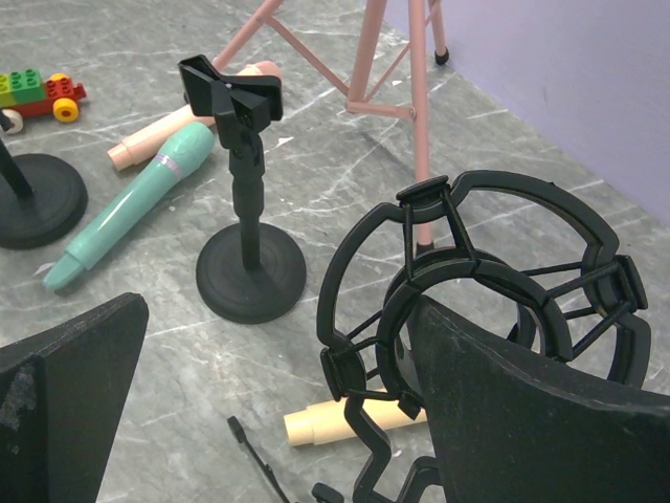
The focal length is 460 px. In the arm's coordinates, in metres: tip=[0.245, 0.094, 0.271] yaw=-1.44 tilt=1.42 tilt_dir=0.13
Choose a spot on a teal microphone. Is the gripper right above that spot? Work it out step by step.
Teal microphone: at (184, 151)
Where the gripper would land: (270, 440)
Offset right in the picture: about -0.101 m
Offset up in the picture: about 0.285 m
Picture right, in the arm's axes = (cos(yaw), sin(yaw)) = (cos(-1.44), sin(-1.44)) = (0.130, -0.991)
Picture up, in the arm's axes = (-sin(yaw), cos(yaw)) = (0.991, 0.130)
Move = offset right * picture right + offset up * picture up = -0.101 * (0.130, -0.991) + 0.285 * (0.991, 0.130) = (0.269, 0.137) m
Goal = tip + move = (0.245, 0.094) + (0.269, 0.137) = (0.514, 0.231) m
Length of the move = sqrt(0.269^2 + 0.137^2) = 0.302 m
Lined up (within 0.02 m)? 0.302 >= 0.02, so no
